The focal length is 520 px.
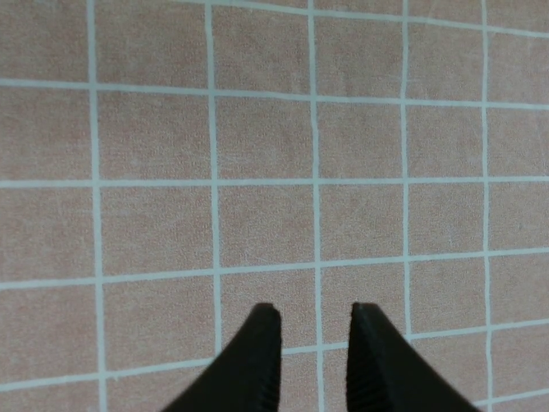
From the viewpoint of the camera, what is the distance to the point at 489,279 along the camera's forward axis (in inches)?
10.84

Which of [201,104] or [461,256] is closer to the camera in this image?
[201,104]

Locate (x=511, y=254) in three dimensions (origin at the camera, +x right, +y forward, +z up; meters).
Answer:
(0.131, 0.279, -0.027)

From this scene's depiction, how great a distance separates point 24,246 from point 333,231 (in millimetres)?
133

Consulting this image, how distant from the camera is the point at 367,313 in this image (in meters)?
0.107

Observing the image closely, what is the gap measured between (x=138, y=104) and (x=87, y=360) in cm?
10.8

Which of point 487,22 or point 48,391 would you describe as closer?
point 48,391

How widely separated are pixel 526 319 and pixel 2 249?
262 mm

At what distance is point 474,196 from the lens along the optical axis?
272 millimetres

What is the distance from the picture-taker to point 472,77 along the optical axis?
0.890 ft

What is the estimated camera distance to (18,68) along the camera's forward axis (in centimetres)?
21.0

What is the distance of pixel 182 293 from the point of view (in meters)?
0.229

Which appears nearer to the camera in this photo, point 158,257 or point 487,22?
point 158,257

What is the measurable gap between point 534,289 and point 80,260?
23.7 centimetres

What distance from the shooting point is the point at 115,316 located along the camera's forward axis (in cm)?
22.1

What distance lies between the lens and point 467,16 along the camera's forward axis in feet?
0.886

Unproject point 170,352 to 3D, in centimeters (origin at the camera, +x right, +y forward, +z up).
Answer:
(-4.5, 22.8, -6.4)

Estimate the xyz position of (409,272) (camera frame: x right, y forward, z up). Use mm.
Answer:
(70, 262, -34)

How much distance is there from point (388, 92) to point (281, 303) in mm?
117

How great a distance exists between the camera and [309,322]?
247mm

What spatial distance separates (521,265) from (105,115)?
0.227 metres
